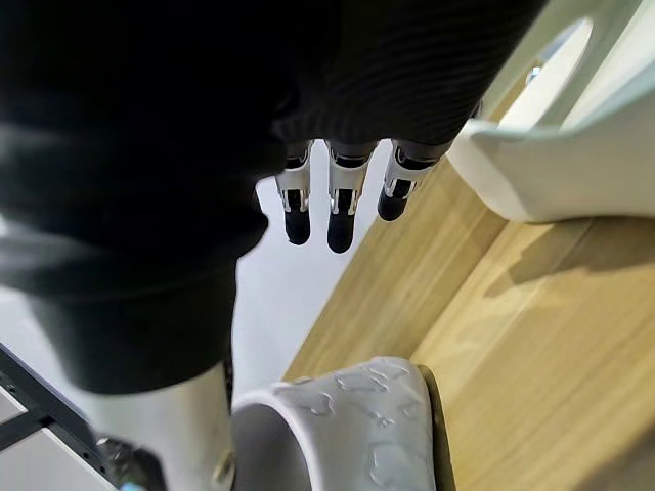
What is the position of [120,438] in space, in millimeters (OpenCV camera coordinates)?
(-40, 36, 61)

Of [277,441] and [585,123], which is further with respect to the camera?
[277,441]

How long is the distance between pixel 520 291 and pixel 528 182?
4.9 cm

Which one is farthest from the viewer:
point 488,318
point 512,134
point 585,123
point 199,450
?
point 488,318

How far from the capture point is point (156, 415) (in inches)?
2.41

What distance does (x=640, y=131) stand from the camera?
86 millimetres

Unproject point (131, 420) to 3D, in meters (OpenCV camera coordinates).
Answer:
(-0.037, 0.032, 0.060)

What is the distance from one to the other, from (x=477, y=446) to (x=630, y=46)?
10.37 inches

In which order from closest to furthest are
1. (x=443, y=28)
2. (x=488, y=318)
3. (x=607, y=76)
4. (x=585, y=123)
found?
(x=443, y=28) < (x=585, y=123) < (x=488, y=318) < (x=607, y=76)

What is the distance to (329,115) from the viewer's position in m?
0.062

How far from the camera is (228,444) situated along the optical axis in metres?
0.076

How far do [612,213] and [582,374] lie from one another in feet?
0.220

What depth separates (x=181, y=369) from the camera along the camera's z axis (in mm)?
61

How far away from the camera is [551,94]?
206 mm

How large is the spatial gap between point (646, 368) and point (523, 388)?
4.0 centimetres

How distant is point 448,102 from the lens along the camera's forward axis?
64 mm

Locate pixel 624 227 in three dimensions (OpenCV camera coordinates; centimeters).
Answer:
(10.9, -1.1, 10.7)

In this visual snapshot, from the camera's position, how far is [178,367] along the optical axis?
0.060 m

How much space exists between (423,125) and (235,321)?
29.0cm

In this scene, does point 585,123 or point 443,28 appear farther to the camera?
point 585,123

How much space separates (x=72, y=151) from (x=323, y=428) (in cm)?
12.5

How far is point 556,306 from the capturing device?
0.377 ft
